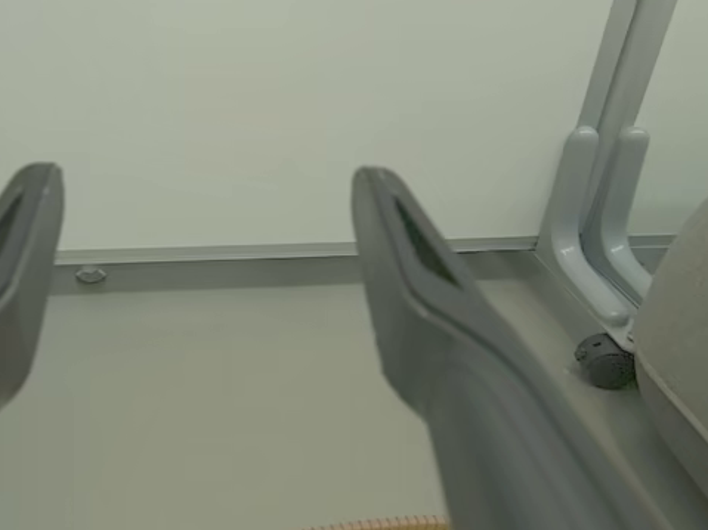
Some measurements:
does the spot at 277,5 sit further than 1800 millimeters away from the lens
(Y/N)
N
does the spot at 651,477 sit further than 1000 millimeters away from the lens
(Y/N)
N
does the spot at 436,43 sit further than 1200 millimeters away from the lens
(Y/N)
N
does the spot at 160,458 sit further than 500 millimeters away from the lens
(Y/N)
Y
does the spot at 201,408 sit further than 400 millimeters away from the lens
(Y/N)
Y
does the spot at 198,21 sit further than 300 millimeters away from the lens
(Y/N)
Y
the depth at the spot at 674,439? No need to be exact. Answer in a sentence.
Seen from the camera, the spot at 674,439 lies at a depth of 747 millimeters.
